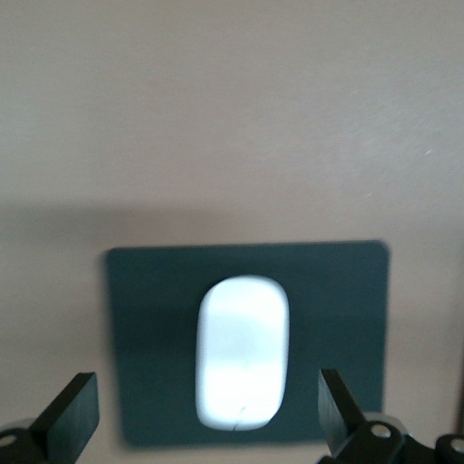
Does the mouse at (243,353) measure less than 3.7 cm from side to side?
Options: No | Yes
No
